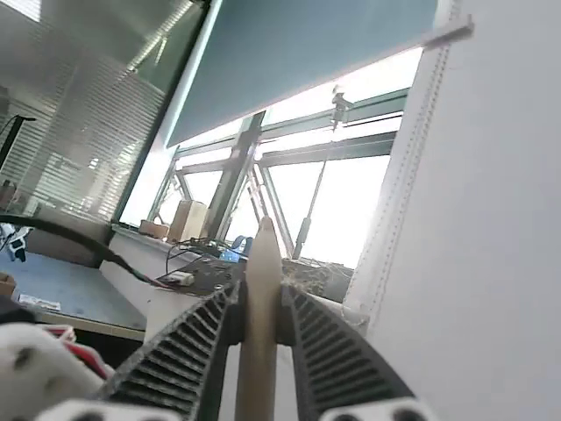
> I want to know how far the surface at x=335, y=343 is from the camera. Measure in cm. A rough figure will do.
10 cm
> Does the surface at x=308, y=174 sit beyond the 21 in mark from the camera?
yes
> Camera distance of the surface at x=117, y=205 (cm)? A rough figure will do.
260 cm
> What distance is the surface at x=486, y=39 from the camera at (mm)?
709 mm
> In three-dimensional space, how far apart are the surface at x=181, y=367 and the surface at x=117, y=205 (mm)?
2749 mm
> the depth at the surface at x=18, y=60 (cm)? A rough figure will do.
224 cm
